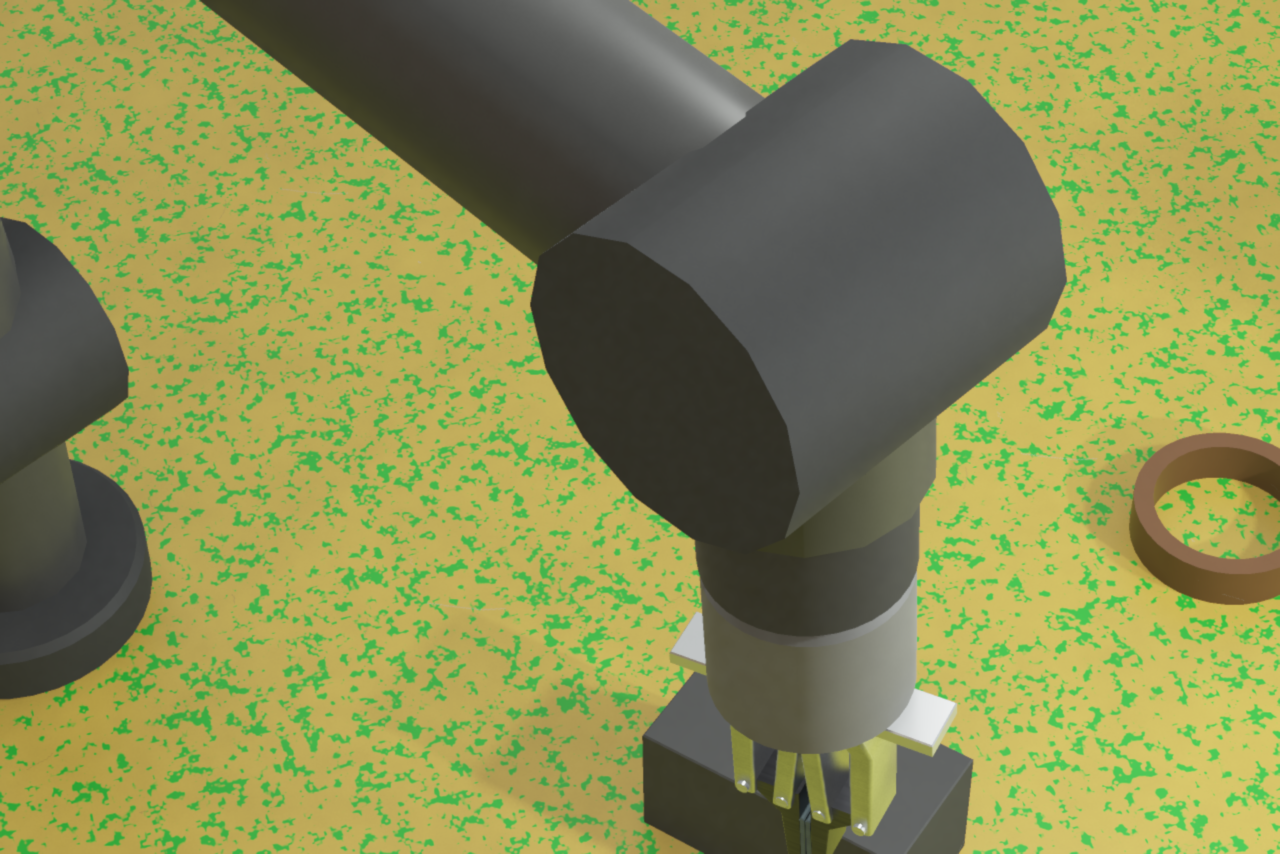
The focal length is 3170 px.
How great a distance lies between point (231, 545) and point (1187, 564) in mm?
485

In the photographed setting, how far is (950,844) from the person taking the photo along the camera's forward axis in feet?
4.83

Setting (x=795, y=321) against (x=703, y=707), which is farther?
(x=703, y=707)

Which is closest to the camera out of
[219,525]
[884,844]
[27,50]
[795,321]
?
[795,321]

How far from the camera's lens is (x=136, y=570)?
1.57 metres

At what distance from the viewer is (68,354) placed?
57.57 inches

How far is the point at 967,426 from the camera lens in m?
1.68

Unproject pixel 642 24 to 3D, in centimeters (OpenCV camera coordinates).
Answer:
(0.1, -12.0, 94.3)

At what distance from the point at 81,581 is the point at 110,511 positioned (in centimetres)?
4.7

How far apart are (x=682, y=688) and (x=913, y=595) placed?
47.9 centimetres

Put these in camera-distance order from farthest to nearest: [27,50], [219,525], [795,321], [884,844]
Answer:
[27,50], [219,525], [884,844], [795,321]

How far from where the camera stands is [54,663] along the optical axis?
154.7 cm

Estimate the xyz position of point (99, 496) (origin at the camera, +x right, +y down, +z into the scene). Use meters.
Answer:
(-0.274, 0.035, 1.605)

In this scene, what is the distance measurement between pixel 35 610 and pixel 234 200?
1.109ft

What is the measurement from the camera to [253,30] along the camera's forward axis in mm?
998

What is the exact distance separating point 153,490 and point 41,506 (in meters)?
0.14

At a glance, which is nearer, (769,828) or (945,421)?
(769,828)

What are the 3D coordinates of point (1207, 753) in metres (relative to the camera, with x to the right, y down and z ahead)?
(0.274, 0.158, 1.530)

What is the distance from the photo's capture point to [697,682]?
1.48 m

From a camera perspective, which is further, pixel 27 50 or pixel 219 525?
pixel 27 50

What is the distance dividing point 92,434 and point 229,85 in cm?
28.4

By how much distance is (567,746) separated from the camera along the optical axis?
1.54 meters

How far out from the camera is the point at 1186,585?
5.223ft
